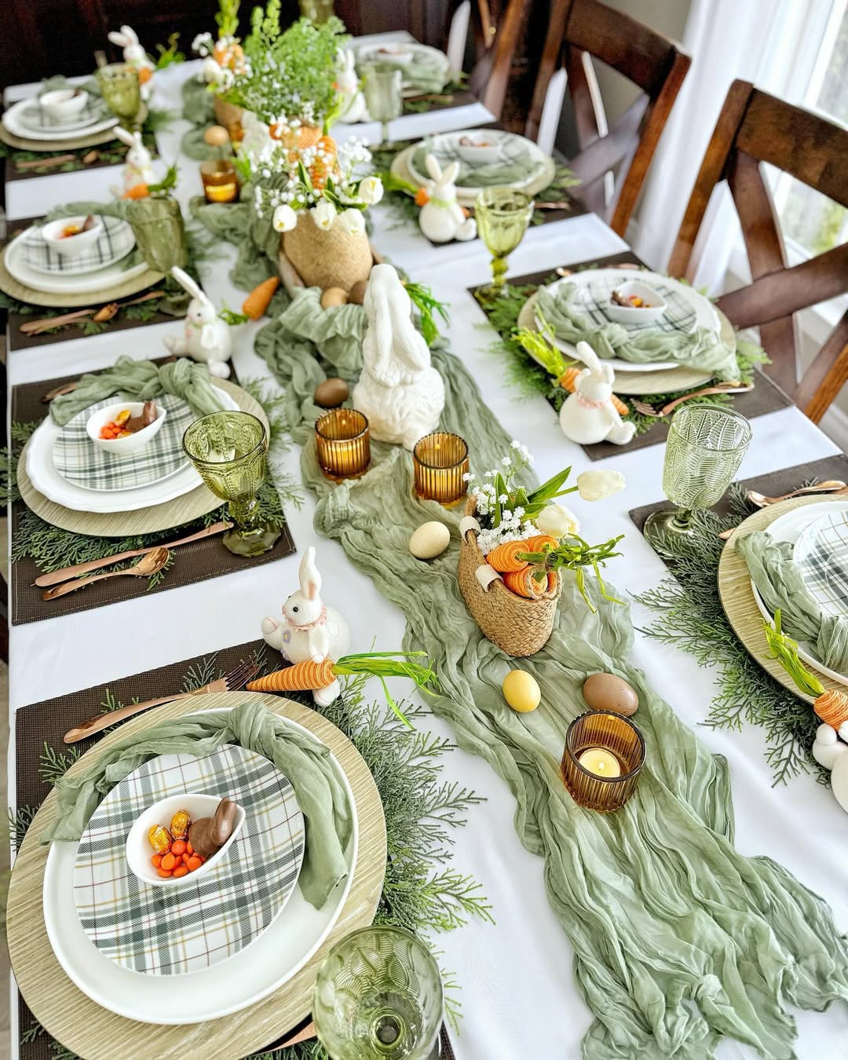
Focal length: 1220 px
The plaid salad plate at (215,893): more than 2m from the lens or not?

No

Compare the wooden rattan charger plate at (141,515) with the sage green cloth napkin at (200,744): which one is closer to the camera?

The sage green cloth napkin

Compare the brown woven placemat at (656,432) with the white dinner plate at (200,984): which one is closer to the camera?

The white dinner plate

Does the spot at (425,495) appear closer to the camera than the spot at (327,904) in this picture?

No

the depth at the spot at (362,803)? In meters, please.

About 1.18m

